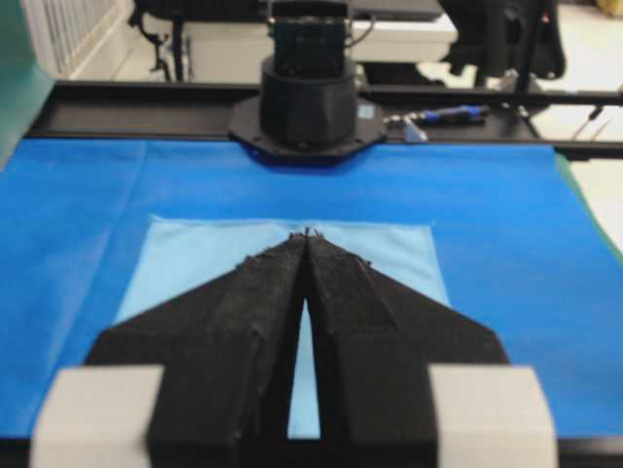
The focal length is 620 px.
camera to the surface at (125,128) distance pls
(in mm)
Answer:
862
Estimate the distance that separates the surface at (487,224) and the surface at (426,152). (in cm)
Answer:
17.6
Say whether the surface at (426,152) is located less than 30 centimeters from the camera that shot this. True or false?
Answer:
False
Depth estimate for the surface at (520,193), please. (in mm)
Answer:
711
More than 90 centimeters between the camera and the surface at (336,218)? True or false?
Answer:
False
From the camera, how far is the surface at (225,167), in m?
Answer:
0.759
